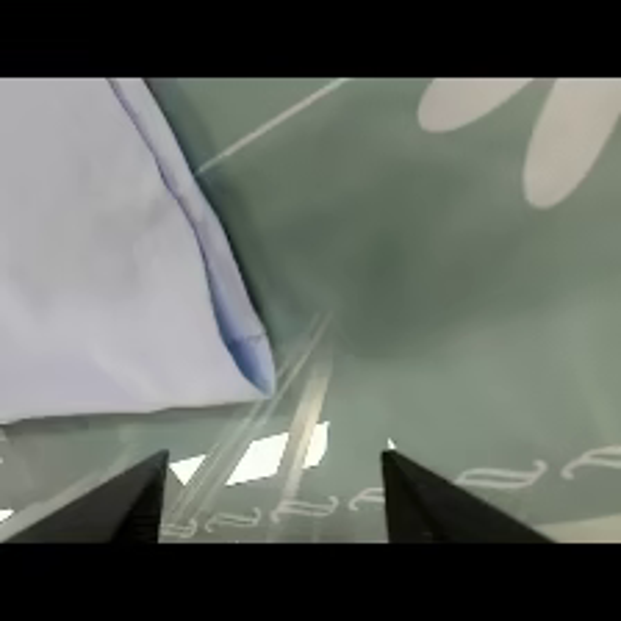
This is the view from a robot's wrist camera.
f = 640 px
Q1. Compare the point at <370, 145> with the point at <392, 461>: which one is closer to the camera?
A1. The point at <370, 145>.

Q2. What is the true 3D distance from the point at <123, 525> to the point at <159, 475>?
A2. 31 mm.

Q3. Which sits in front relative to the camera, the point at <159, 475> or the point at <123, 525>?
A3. The point at <123, 525>.

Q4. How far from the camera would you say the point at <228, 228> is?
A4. 191 mm.

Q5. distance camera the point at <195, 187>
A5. 185 mm.

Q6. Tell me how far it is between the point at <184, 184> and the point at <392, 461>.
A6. 101 mm.

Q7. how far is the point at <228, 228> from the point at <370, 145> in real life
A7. 53 mm.

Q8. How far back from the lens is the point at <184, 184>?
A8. 185 mm.

